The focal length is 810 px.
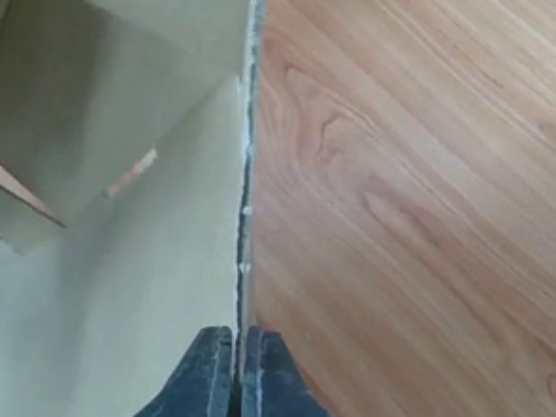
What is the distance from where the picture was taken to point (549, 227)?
0.38m

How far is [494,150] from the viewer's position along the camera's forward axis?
15.62 inches

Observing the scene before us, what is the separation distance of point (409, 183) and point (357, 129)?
0.136 ft

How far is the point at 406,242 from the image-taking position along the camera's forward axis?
404mm

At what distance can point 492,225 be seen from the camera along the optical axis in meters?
0.39

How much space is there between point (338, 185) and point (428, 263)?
0.06m

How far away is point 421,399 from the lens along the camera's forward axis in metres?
0.39

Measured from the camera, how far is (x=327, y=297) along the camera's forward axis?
1.355 ft

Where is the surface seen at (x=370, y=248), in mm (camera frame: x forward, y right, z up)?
(410, 46, -20)

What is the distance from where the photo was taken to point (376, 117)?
423 mm

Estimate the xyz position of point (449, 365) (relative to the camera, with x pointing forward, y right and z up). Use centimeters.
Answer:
(38.4, 8.1, -7.4)

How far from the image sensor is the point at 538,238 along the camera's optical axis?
1.250 feet

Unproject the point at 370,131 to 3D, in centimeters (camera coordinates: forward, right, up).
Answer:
(42.2, 4.7, 3.9)

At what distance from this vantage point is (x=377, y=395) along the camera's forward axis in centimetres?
39.3
